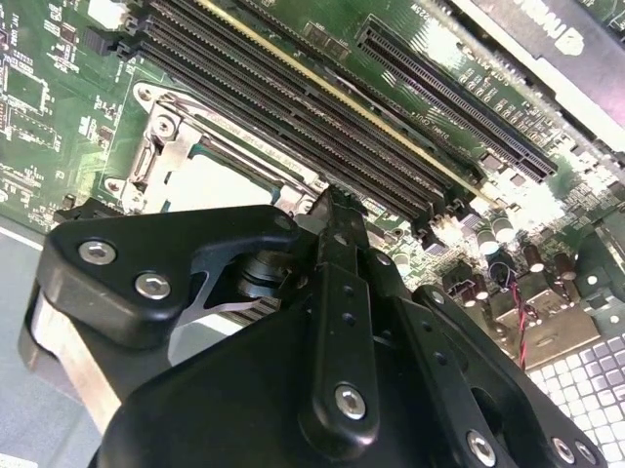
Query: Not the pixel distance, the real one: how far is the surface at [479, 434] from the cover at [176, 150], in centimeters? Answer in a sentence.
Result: The actual distance between the surface at [479, 434] and the cover at [176, 150] is close to 14.6 cm.
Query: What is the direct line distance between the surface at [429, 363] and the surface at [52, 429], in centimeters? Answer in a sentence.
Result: The surface at [429, 363] and the surface at [52, 429] are 17.8 cm apart.
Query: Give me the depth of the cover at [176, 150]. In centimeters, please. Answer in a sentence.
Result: The z-distance from the camera to the cover at [176, 150] is 16.2 cm.
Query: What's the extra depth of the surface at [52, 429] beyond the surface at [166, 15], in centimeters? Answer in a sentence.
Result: The extra depth of the surface at [52, 429] over the surface at [166, 15] is 3.9 cm.
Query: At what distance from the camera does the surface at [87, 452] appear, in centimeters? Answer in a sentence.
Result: Measured from the camera, the surface at [87, 452] is 17.3 cm away.
